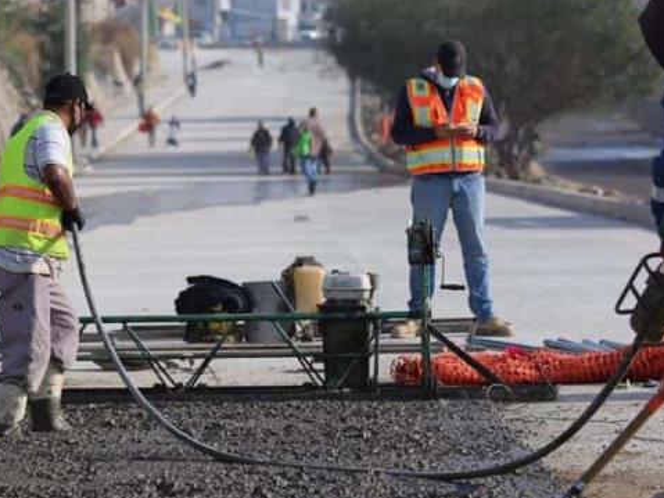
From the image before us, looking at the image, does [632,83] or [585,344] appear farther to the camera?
[632,83]

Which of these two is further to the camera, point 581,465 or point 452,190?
point 452,190

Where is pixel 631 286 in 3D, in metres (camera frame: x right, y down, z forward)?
(1.19, 0.15, 8.00)

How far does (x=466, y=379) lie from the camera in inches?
417

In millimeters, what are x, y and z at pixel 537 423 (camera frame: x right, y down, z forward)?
(977, 832, 9574)

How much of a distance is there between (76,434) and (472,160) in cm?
477

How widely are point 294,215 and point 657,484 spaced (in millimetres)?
23399

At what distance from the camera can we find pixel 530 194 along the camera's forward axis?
126 feet

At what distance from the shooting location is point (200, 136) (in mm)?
78803

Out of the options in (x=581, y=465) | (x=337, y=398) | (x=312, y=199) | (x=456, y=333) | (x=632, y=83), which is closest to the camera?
(x=581, y=465)

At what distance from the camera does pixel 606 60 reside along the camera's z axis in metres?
55.0

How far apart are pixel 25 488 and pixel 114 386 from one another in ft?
10.3

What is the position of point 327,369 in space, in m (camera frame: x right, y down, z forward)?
(-0.02, 0.63, 10.44)

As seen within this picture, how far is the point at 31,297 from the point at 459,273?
33.6 ft

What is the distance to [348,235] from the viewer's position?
2551cm

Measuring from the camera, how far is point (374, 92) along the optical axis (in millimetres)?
76080

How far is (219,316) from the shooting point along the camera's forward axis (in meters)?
10.4

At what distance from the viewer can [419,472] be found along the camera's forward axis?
819cm

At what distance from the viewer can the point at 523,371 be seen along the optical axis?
35.1 ft

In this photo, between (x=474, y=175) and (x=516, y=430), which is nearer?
(x=516, y=430)

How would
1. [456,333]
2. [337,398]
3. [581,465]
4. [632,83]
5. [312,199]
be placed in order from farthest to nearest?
[632,83] > [312,199] > [456,333] > [337,398] > [581,465]

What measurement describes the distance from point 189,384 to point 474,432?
1737mm

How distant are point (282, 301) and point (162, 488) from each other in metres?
4.27
